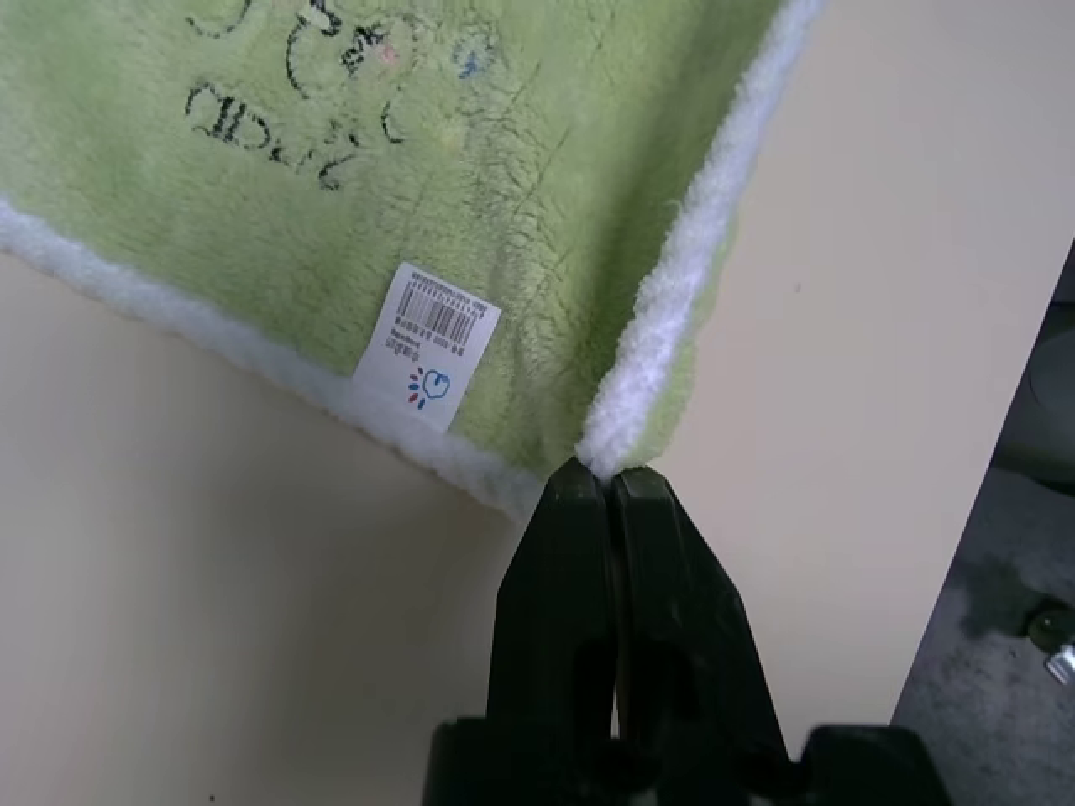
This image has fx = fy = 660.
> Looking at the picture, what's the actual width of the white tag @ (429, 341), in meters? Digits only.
0.024
